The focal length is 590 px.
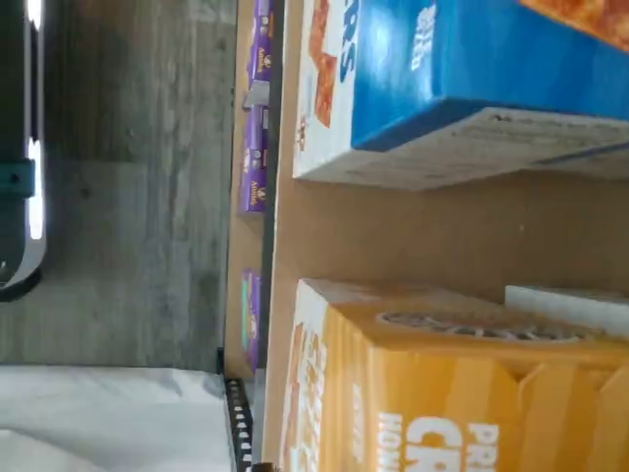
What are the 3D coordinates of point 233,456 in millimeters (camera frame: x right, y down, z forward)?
(-94, 220, 626)

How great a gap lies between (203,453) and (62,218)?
0.45 m

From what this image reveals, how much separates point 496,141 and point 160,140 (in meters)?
0.93

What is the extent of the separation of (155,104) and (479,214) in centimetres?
80.4

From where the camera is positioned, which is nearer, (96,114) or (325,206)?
(325,206)

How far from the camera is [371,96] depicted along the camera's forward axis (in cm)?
17.4

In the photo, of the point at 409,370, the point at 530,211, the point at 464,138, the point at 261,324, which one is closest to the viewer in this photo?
the point at 409,370

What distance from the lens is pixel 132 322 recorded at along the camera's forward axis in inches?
40.11

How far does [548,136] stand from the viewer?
151 mm

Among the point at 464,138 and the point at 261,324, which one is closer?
the point at 464,138

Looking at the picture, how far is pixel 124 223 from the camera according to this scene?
1.01 meters

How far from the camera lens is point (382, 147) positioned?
0.617ft

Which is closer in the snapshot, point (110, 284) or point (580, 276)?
point (580, 276)

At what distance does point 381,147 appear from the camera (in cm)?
18.8

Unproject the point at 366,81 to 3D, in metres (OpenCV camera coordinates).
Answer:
(0.013, -0.050, 0.181)

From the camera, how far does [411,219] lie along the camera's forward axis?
0.34 metres

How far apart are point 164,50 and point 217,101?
12.1 cm

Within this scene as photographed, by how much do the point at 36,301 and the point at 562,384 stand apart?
40.01 inches

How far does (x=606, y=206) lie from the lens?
0.36 m

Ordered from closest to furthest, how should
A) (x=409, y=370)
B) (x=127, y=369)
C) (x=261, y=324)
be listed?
(x=409, y=370) → (x=261, y=324) → (x=127, y=369)

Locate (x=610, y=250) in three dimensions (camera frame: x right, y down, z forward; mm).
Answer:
(175, 2, 363)

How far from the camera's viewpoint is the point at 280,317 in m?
0.33

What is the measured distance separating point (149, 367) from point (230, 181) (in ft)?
1.15
